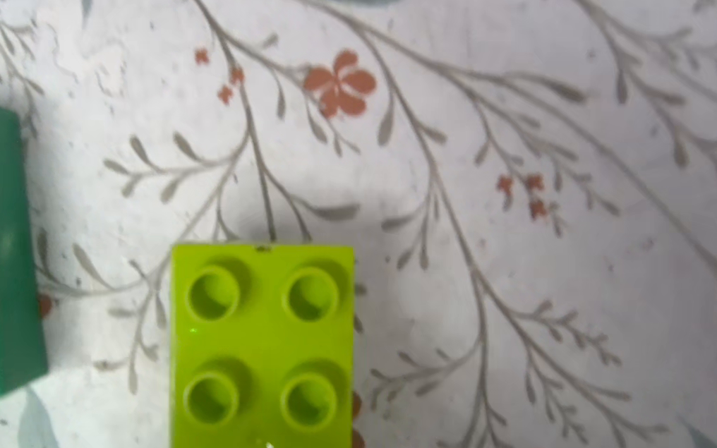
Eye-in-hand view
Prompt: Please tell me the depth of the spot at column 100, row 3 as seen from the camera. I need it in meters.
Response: 0.110 meters.

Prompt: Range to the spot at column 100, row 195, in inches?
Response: 4.3 inches.

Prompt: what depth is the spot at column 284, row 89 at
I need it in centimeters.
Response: 11.4 centimeters.

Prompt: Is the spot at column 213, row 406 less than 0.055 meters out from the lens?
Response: No.

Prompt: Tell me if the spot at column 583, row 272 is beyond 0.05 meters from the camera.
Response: Yes.

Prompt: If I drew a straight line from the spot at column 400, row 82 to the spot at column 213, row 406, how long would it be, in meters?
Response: 0.079 meters.

